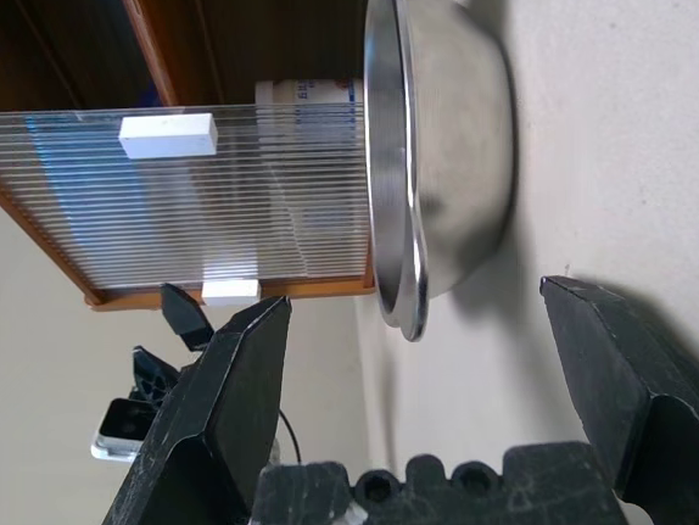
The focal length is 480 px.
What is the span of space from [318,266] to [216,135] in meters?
0.204

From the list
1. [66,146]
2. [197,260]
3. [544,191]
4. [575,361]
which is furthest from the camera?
[197,260]

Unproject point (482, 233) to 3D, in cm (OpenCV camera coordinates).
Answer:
(4.2, -0.9, 15.1)

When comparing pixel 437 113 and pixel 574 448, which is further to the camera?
pixel 437 113

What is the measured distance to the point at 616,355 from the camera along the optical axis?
0.073 m

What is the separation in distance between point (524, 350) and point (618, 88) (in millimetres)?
87

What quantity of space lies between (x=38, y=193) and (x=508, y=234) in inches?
15.08

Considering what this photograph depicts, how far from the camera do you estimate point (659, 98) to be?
0.087 metres

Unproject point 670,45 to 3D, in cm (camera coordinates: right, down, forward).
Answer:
(5.8, -3.9, 8.4)

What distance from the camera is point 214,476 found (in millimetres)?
70

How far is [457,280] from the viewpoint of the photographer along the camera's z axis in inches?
6.51

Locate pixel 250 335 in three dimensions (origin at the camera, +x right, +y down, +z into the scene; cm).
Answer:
(-1.8, 1.3, 8.6)

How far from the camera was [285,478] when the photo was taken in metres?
0.063

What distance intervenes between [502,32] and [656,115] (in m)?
0.084

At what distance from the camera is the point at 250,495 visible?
0.076 metres

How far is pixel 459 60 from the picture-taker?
14.0cm

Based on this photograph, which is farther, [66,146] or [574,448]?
[66,146]

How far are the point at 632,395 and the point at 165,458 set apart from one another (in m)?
0.067

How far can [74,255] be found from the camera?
1.482ft

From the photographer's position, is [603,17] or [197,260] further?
[197,260]

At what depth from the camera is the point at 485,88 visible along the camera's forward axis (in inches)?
5.56

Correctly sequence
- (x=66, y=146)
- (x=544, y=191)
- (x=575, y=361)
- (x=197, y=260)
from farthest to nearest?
(x=197, y=260) → (x=66, y=146) → (x=544, y=191) → (x=575, y=361)
